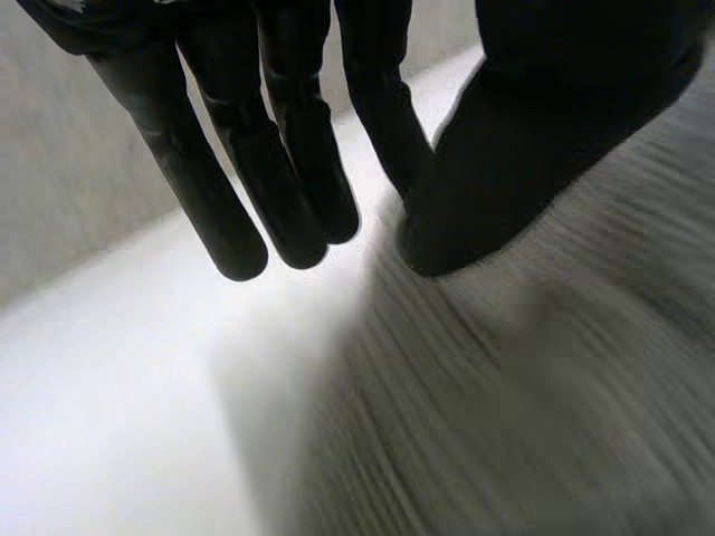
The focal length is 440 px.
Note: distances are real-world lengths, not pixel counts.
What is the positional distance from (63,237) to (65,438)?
39.1 cm

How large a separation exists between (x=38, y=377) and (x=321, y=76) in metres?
0.512

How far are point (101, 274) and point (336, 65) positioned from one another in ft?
1.404

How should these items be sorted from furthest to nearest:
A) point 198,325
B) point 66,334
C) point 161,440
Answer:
1. point 66,334
2. point 198,325
3. point 161,440

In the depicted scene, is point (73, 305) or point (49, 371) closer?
point (49, 371)

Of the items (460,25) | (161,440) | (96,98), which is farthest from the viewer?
(460,25)

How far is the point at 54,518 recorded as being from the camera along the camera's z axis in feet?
0.625

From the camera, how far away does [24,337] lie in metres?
0.415

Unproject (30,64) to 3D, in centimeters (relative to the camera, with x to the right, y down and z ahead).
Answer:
(-36.3, -23.0, 48.2)

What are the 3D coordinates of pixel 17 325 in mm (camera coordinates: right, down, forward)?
(-357, 56, 455)

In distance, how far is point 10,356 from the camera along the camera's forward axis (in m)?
0.387

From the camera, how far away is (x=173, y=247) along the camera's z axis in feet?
1.509

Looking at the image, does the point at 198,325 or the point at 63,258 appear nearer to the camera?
the point at 198,325

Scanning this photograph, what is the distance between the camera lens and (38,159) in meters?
0.509

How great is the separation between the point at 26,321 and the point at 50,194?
0.530 ft

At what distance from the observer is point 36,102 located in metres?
0.493

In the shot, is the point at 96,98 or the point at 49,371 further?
the point at 96,98

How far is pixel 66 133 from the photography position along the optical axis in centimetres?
51.5

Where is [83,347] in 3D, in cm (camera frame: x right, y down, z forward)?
(-21.3, 5.9, 33.7)

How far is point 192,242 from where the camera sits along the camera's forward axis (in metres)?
0.448

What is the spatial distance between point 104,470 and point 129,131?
464mm

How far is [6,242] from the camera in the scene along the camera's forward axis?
1.699ft

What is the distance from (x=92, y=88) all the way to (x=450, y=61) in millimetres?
513
